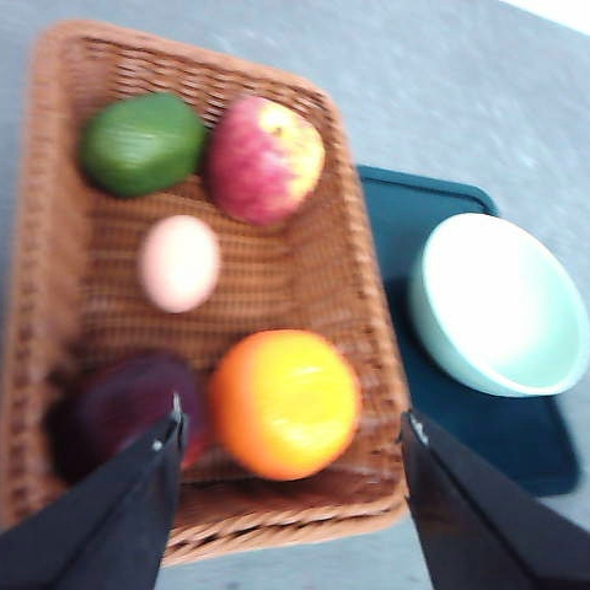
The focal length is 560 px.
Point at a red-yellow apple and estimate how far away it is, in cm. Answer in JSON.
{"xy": [264, 159], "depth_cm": 33.0}
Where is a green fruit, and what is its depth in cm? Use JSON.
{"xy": [141, 144], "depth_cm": 31.6}
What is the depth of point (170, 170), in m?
0.334
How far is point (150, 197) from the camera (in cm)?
36.2
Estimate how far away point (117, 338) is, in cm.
31.2
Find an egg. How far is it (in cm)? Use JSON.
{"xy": [180, 248], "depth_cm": 30.9}
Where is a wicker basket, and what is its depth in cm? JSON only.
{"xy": [305, 273], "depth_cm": 37.2}
